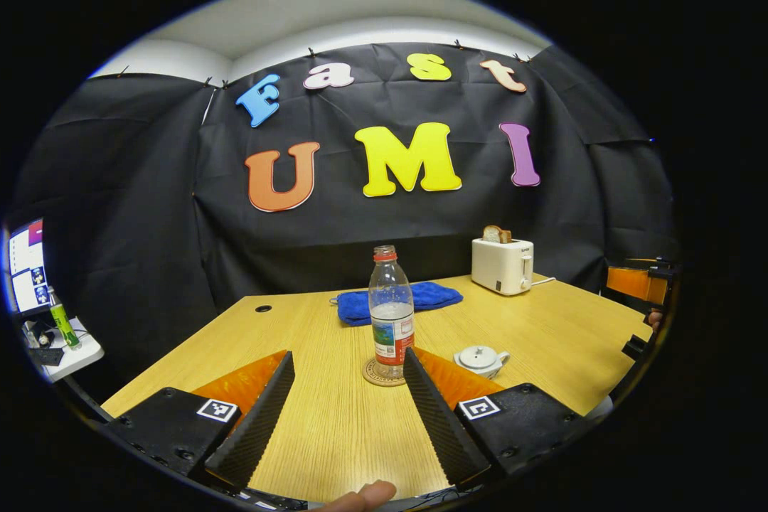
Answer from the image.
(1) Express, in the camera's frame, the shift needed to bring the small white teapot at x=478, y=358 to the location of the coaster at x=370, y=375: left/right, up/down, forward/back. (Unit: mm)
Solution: Left by 124 mm, down by 64 mm and forward by 80 mm
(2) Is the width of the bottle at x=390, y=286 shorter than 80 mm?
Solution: Yep
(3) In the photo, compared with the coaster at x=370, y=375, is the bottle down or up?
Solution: Up
